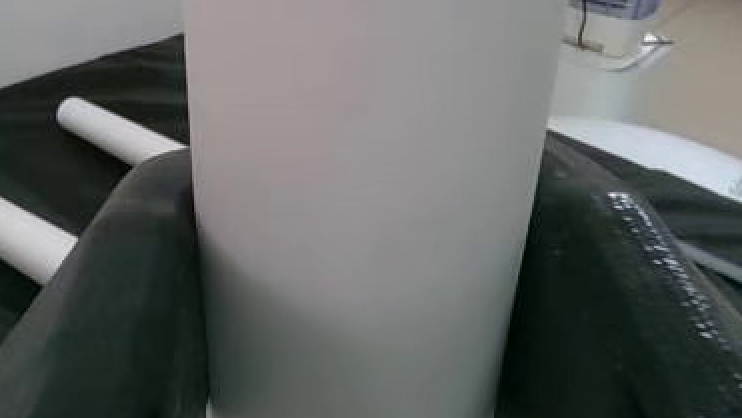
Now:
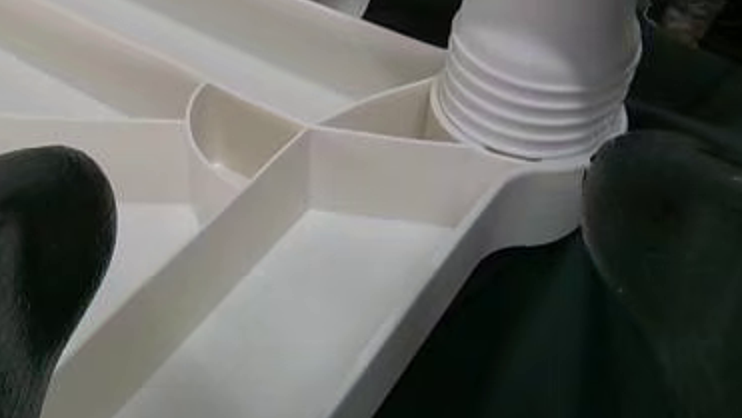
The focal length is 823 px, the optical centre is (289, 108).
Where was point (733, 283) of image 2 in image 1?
on the gripper
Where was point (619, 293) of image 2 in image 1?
on the gripper
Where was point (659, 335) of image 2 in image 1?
on the gripper
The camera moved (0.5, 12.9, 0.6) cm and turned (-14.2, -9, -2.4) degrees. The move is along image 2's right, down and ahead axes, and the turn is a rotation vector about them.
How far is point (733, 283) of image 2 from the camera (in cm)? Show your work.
Same point in image 1: it moves with the camera, so can't triangulate
Depth ~ 7.3 cm
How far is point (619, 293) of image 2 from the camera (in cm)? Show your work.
Same point in image 1: it moves with the camera, so can't triangulate
Depth ~ 9.6 cm
